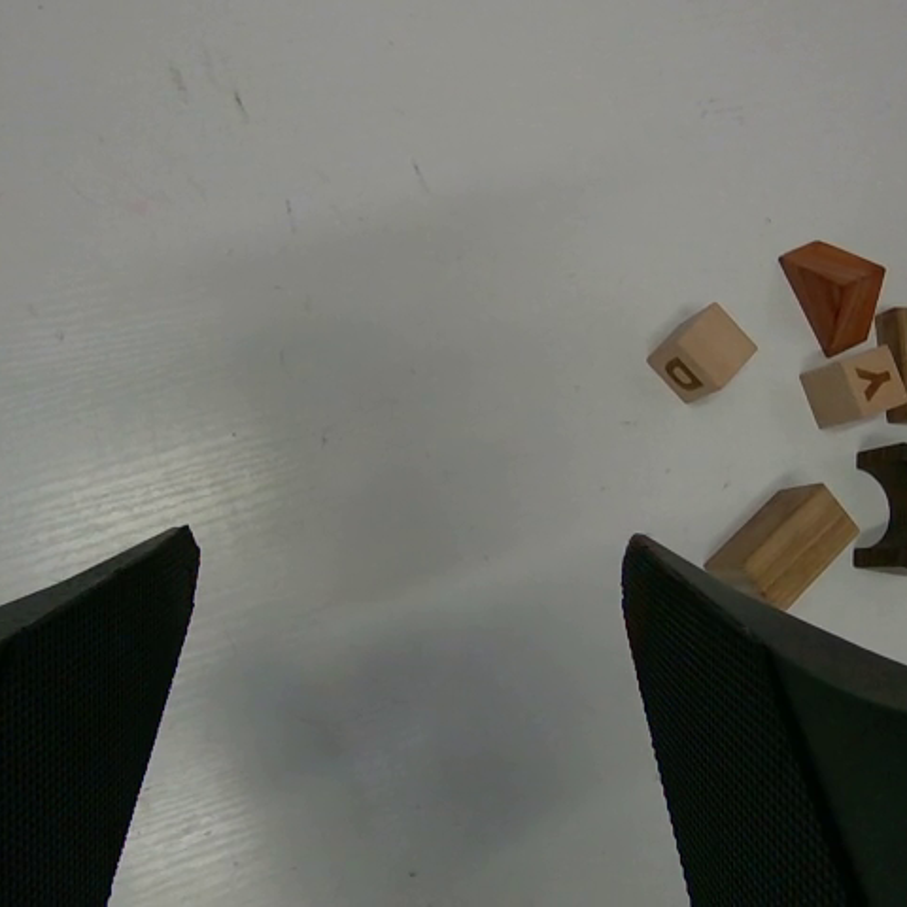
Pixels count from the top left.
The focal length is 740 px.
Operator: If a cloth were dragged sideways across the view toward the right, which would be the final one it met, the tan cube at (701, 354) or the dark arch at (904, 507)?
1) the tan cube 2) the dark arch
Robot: 2) the dark arch
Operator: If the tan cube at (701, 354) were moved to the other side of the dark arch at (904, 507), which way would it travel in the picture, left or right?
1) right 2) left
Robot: 1) right
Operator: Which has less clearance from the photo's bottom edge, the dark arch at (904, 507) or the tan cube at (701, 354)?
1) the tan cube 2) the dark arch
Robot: 2) the dark arch
